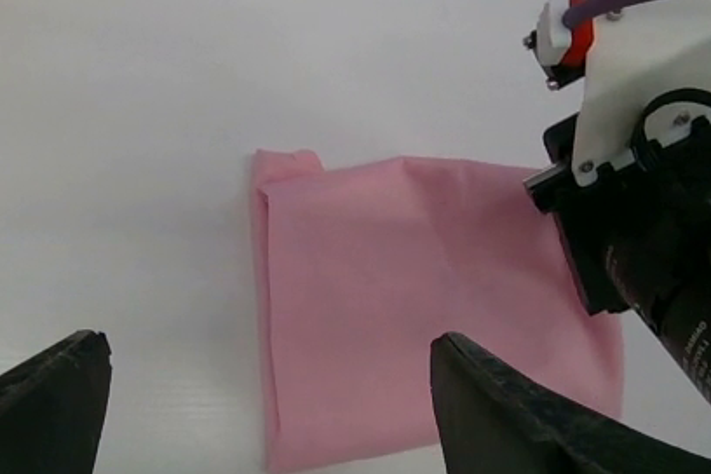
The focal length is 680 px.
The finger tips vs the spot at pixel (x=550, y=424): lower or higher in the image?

The finger tips are higher in the image.

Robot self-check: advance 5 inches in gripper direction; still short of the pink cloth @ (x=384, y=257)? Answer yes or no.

yes

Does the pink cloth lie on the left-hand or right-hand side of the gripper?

It's right for the pink cloth.

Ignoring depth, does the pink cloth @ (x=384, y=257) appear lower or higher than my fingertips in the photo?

In the photo, the pink cloth @ (x=384, y=257) appears higher than the fingertips.

